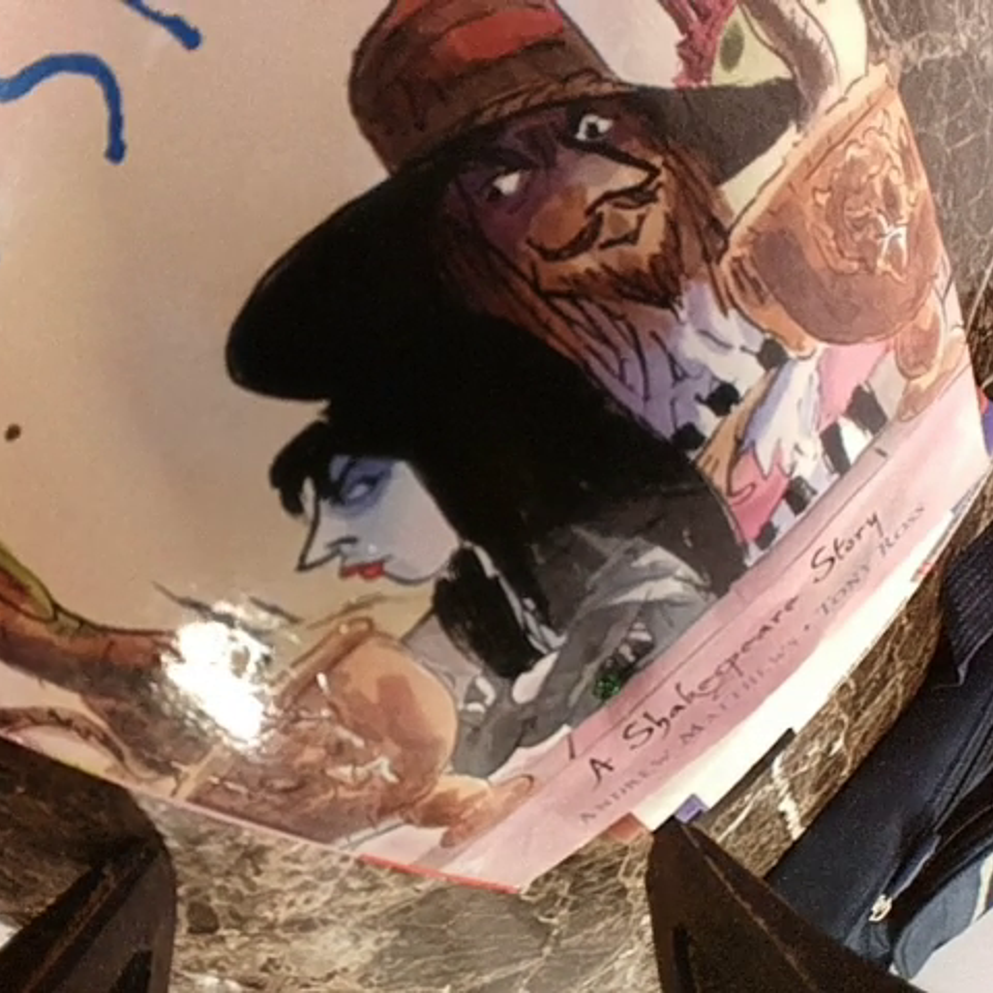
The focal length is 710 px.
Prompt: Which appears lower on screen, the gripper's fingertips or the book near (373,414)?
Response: the gripper's fingertips

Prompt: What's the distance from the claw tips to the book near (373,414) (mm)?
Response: 67

